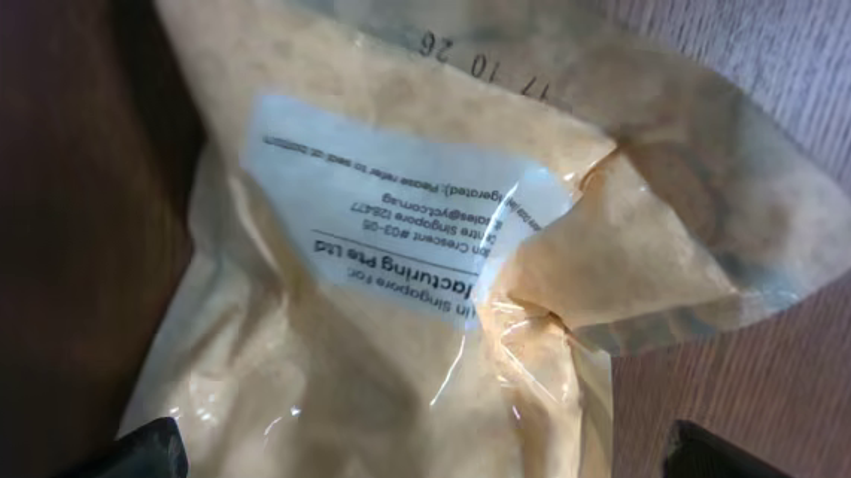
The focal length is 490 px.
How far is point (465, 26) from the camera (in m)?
0.090
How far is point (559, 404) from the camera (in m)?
0.129
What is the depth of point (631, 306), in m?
0.105
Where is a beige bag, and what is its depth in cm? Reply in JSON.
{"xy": [464, 237], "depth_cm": 8.4}
